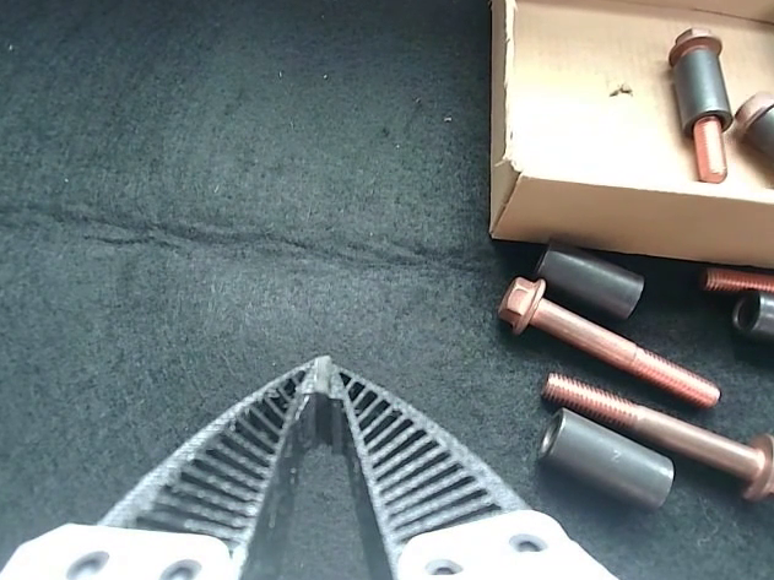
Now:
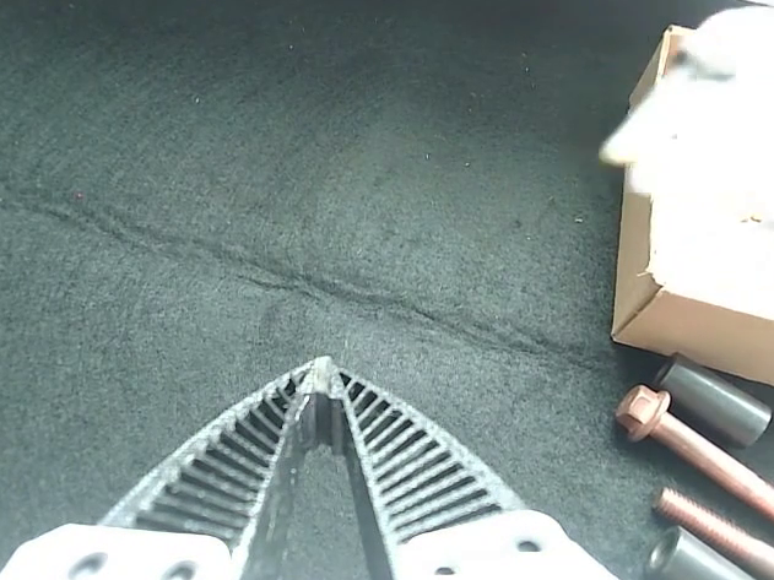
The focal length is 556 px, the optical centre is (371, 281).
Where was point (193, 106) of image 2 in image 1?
[6, 54]
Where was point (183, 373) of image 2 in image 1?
[36, 352]
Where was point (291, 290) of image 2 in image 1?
[146, 242]
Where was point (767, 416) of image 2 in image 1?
[640, 286]
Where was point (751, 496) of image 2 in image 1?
[635, 366]
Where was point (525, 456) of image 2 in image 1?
[413, 369]
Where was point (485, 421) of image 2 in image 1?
[368, 342]
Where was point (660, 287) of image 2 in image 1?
[519, 173]
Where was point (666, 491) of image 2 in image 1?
[551, 376]
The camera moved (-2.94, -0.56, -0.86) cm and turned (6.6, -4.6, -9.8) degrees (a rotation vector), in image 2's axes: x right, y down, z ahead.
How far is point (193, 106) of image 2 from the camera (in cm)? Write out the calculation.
In image 1: (6, 54)
Lens distortion: small
Without the rotation = (6, 54) rotated by (-6.6, 4.6, 9.8) degrees = (115, 84)
Disparity in x = 115 - 193 = -78 px
Pixels from centre = 115 - 371 = -256 px
Depth = (focal length * move right - pixels from centre * move ahead) / disparity = (556 * (-2.94) - (-256) * (-0.86)) / (-78) = (-1634.64 - 220.16) / (-78) = -1854.8 / (-78) = 23.8 cm
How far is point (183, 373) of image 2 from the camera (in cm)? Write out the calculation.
In image 1: (36, 352)
Lens distortion: small
Without the rotation = (36, 352) rotated by (-6.6, 4.6, 9.8) degrees = (77, 360)
Disparity in x = 77 - 183 = -106 px
Pixels from centre = 77 - 371 = -294 px
Depth = (focal length * move right - pixels from centre * move ahead) / disparity = (556 * (-2.94) - (-294) * (-0.86)) / (-106) = (-1634.64 - 252.84) / (-106) = -1887.48 / (-106) = 17.8 cm
